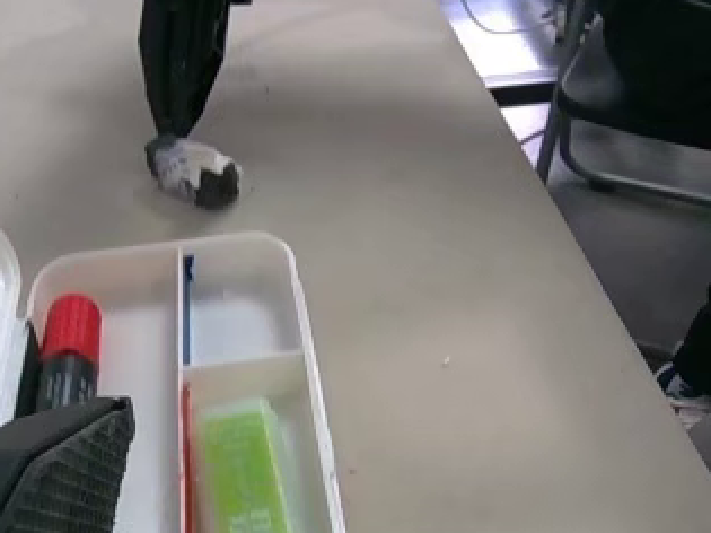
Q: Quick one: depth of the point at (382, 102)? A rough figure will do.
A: 16 inches
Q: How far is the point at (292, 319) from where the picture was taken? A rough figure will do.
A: 11 inches
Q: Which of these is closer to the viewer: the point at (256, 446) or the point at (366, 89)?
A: the point at (256, 446)
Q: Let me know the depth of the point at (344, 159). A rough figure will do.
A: 15 inches
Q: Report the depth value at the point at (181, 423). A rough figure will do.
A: 10 inches
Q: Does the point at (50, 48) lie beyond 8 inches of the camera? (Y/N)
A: Y
